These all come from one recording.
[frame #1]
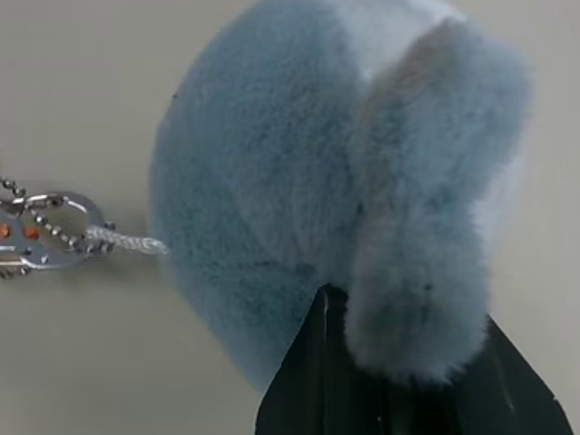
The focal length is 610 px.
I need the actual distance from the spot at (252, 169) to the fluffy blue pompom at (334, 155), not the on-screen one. Around 1.7cm.
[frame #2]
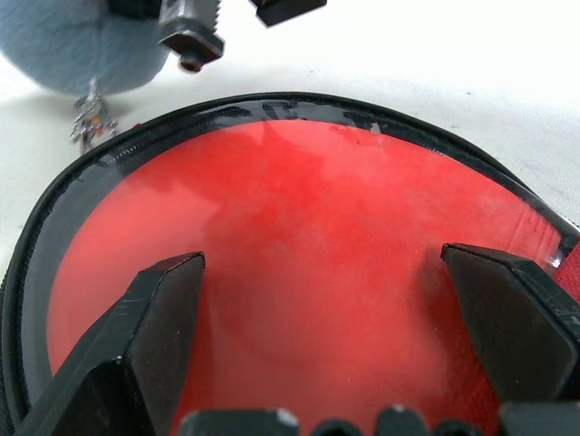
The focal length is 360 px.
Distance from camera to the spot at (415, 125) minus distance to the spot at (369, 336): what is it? Close to 5.7cm.
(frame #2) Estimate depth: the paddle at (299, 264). Estimated at 11.1cm.
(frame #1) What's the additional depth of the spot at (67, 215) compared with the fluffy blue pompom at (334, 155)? By about 5.2cm.
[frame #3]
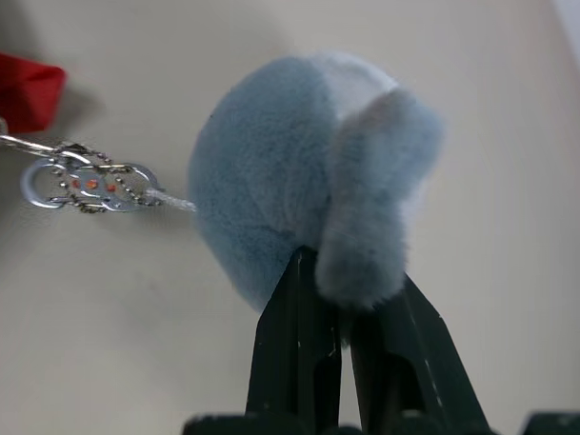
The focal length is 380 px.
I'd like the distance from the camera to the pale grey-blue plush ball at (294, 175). Maybe 8.5cm.
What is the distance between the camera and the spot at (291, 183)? 8.5cm or so.
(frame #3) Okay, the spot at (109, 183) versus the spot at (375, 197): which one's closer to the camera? the spot at (375, 197)
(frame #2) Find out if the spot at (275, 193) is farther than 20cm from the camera no
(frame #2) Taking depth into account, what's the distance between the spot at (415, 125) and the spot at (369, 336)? I'd say 9.8cm.
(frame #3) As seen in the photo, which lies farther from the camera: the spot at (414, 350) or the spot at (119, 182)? The spot at (119, 182), by depth.
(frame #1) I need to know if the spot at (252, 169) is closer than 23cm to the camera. yes
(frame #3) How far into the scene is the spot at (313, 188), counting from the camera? Roughly 8.0cm from the viewpoint.
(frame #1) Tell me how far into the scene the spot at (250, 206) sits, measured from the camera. About 9.5cm.
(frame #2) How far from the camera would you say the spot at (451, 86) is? Estimated at 21.3cm.
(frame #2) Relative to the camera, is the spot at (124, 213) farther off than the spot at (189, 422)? yes
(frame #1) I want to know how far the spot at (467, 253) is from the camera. Approximately 6.4cm.
